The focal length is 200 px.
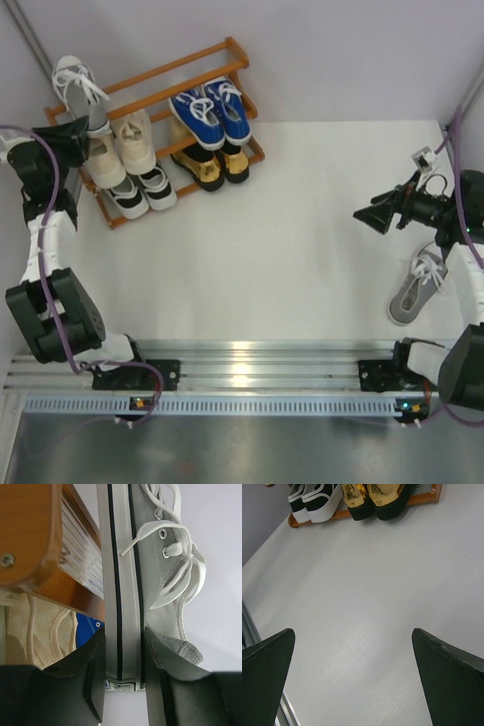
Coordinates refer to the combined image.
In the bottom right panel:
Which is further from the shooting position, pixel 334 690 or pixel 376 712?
pixel 334 690

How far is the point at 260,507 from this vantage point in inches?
29.75

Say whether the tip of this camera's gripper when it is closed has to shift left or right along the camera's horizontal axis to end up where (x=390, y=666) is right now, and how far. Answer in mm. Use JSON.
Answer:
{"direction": "right", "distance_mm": 57}

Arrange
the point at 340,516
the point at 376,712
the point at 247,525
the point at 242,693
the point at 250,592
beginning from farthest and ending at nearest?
the point at 247,525 → the point at 250,592 → the point at 340,516 → the point at 376,712 → the point at 242,693

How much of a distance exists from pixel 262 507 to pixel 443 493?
2.186 ft

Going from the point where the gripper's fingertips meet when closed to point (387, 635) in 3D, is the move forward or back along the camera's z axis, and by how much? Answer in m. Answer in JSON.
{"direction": "forward", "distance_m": 0.224}

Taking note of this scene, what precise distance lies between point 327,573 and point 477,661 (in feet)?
1.552

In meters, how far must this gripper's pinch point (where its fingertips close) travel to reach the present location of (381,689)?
0.228

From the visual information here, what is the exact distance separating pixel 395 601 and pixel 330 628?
0.157 m

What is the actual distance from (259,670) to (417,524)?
456 millimetres

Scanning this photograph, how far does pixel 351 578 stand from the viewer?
47.8cm

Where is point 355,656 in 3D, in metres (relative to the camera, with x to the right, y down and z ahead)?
(-0.015, 0.100, 0.385)

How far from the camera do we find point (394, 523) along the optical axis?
490mm

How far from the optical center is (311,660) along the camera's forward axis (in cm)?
42.7

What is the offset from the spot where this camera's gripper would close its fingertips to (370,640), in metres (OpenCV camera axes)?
(0.022, 0.049, 0.236)

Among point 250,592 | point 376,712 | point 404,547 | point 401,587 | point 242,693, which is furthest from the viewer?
point 250,592

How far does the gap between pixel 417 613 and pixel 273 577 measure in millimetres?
491

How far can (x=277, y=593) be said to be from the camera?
58.7cm

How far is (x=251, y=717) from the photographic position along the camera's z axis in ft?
0.284

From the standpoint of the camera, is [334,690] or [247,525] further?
[247,525]

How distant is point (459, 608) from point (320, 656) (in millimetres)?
288

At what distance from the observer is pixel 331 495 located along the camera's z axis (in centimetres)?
56.1

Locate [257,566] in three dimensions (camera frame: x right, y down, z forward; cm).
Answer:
(-38.8, -14.2, 71.5)

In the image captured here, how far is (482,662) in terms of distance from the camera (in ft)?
0.282

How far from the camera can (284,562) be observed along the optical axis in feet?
2.114

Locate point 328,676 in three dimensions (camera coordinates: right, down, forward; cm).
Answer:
(-6.9, 14.3, 39.2)
